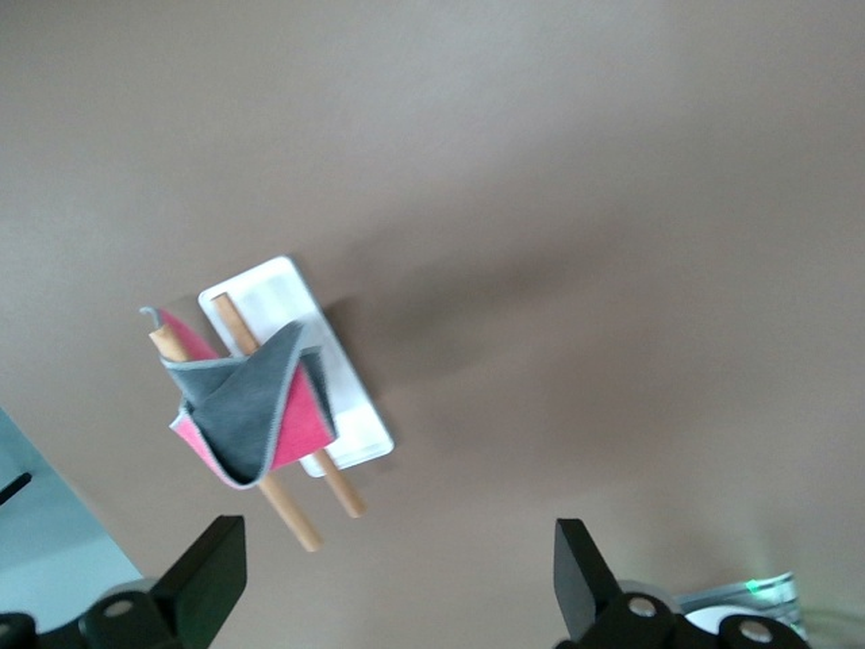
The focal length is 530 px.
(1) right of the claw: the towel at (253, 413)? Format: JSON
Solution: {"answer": false}
